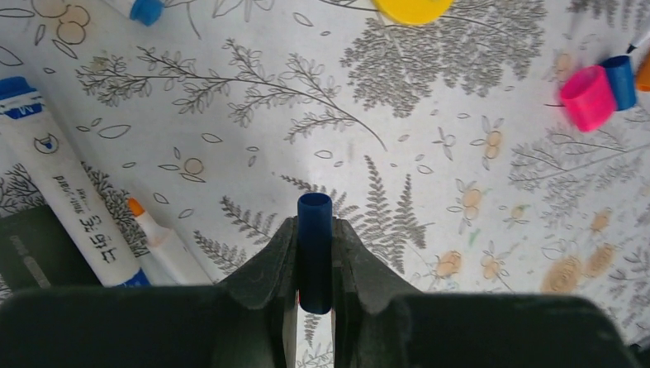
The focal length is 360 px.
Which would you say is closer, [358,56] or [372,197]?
[358,56]

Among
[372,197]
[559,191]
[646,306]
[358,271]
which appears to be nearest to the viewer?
[358,271]

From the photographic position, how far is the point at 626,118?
0.24 metres

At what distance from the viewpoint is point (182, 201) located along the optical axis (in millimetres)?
153

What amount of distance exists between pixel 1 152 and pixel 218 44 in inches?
3.42

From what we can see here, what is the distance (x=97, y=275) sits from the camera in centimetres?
13.8

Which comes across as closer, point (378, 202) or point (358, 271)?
point (358, 271)

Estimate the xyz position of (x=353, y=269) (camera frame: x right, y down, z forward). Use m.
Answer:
(0.007, 0.021, 0.089)

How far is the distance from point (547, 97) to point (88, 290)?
0.24m

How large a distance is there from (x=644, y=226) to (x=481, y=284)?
0.17 m

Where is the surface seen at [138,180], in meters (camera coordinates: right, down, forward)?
(-0.076, -0.001, 0.144)

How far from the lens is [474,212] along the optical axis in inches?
8.48

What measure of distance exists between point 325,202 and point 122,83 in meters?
0.09

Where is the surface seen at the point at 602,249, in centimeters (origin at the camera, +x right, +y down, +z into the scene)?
(21.8, 5.1, 27.6)

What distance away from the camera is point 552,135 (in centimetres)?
21.9

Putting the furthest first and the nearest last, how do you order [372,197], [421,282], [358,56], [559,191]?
1. [559,191]
2. [421,282]
3. [372,197]
4. [358,56]

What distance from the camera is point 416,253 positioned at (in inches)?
8.20

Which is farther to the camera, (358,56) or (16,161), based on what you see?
(358,56)

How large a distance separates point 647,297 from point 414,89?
0.33m

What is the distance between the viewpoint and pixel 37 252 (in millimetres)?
127

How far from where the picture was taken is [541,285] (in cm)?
26.2

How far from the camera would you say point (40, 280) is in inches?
5.10

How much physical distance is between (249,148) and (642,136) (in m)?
0.28
